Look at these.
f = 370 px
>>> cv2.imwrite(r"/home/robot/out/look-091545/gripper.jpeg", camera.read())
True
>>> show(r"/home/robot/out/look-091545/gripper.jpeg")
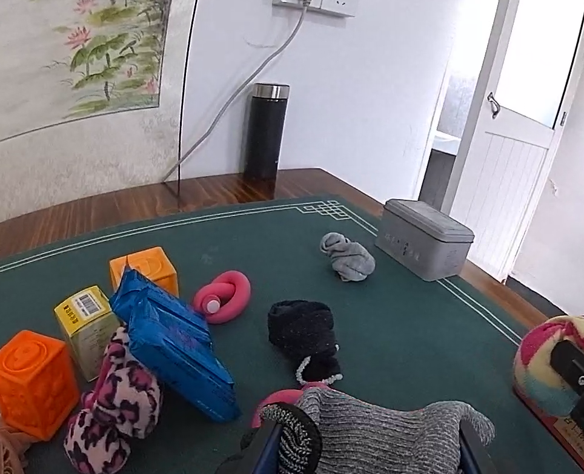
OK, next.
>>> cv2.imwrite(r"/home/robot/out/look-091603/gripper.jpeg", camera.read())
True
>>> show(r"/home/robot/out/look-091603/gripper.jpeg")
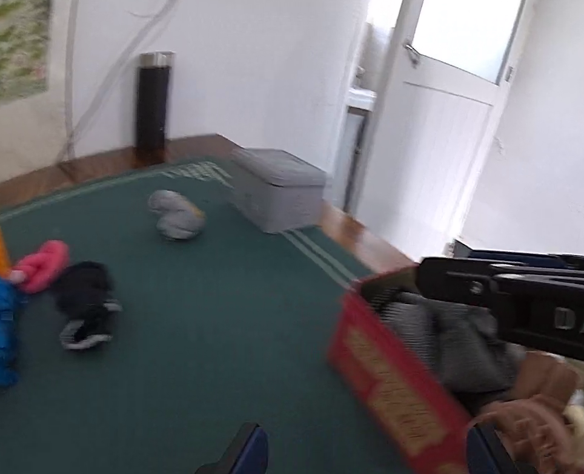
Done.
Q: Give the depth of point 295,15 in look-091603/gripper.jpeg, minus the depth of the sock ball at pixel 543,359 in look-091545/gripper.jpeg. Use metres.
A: 0.589
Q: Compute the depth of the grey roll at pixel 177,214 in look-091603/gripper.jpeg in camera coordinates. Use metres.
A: 0.375
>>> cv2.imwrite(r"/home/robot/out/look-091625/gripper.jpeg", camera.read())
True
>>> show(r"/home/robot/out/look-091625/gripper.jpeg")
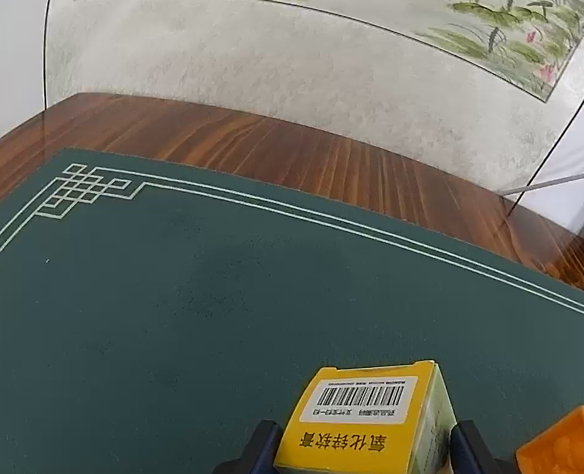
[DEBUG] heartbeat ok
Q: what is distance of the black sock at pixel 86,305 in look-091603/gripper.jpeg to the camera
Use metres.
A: 0.248
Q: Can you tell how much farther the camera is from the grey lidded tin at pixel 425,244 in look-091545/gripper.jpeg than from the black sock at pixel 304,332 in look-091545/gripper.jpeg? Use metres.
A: 0.152
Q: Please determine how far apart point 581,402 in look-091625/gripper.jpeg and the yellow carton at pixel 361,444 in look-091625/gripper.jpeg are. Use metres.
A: 0.215
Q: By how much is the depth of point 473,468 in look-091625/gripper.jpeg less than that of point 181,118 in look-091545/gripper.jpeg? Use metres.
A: 0.591
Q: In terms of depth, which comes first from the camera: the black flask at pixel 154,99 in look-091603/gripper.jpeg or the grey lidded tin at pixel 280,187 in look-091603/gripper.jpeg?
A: grey lidded tin
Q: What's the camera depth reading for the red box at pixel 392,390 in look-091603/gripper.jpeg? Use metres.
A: 0.200
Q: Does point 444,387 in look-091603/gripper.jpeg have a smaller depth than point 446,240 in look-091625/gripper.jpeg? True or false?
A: True
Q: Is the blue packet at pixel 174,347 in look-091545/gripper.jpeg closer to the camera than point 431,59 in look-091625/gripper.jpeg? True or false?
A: True
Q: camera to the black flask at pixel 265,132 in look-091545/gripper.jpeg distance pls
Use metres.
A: 0.702
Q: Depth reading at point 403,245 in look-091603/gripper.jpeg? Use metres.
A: 1.331
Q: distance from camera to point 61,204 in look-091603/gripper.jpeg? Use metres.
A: 0.458
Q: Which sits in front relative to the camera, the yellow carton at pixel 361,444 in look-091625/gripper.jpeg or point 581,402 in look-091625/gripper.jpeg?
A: yellow carton at pixel 361,444 in look-091625/gripper.jpeg
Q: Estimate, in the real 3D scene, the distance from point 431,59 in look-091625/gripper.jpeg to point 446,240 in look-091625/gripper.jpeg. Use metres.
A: 0.238
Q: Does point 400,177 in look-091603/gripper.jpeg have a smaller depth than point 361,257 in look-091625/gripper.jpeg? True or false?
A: False
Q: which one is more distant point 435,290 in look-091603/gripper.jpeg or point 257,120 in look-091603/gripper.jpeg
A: point 257,120 in look-091603/gripper.jpeg
